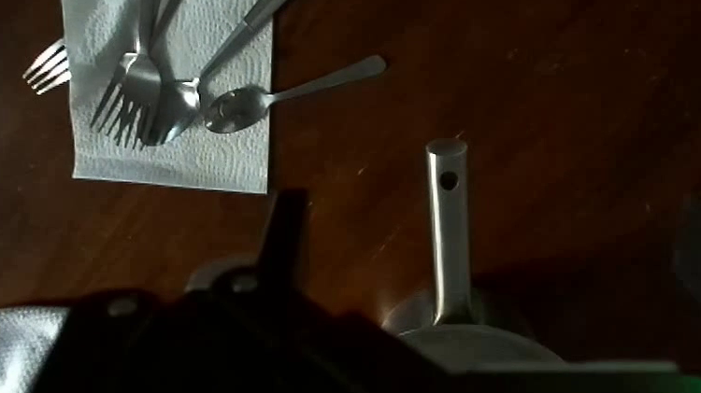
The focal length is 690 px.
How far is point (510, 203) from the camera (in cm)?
51.8
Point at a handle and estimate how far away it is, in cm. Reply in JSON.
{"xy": [367, 68], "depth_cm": 48.7}
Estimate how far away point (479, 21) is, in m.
0.471
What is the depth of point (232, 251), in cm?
54.8
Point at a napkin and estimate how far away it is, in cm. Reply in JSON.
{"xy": [206, 160], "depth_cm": 51.9}
